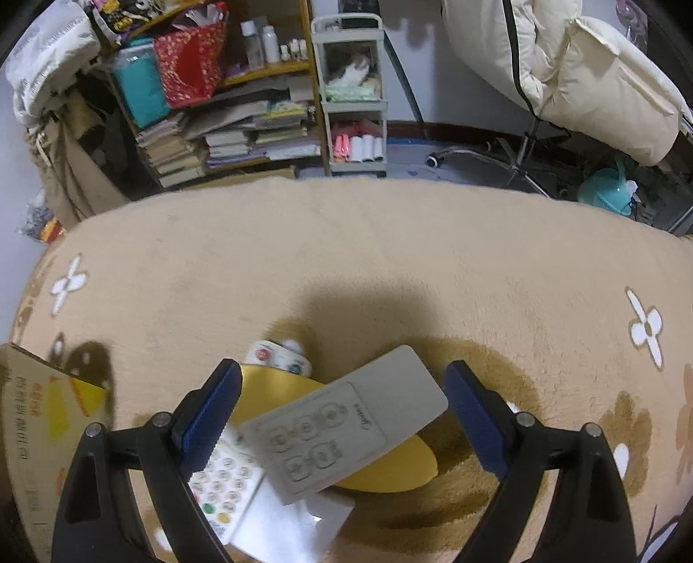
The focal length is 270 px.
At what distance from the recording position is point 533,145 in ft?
2.108

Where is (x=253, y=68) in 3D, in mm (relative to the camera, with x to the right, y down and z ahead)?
(-286, -668, 623)

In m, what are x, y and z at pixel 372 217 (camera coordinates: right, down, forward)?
(0.023, -0.056, 0.235)

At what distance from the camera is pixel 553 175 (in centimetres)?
82.3

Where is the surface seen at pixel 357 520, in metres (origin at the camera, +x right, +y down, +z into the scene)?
(0.007, 0.142, 0.115)

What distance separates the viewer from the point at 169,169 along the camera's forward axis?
2.639 ft

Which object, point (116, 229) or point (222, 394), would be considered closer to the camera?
point (222, 394)

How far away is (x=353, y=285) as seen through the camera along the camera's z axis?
7.81 inches

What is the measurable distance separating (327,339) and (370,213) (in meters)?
0.121

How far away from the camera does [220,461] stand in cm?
12.4

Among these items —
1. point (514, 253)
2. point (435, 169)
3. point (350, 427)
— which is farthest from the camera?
point (435, 169)

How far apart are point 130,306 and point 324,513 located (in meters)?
0.237

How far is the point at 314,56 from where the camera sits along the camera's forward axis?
1.849ft

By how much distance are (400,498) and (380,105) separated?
0.844 metres

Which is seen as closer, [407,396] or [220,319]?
[407,396]

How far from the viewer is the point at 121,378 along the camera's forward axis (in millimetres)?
161

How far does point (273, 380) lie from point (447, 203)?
21.7 centimetres

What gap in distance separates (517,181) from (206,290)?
1.006m

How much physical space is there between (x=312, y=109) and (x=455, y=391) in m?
0.916

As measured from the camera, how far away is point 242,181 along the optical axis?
89.8cm

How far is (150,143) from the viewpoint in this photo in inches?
26.94

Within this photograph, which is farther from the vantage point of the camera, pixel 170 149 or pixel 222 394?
pixel 170 149

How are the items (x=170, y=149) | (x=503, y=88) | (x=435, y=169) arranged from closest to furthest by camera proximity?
1. (x=503, y=88)
2. (x=170, y=149)
3. (x=435, y=169)
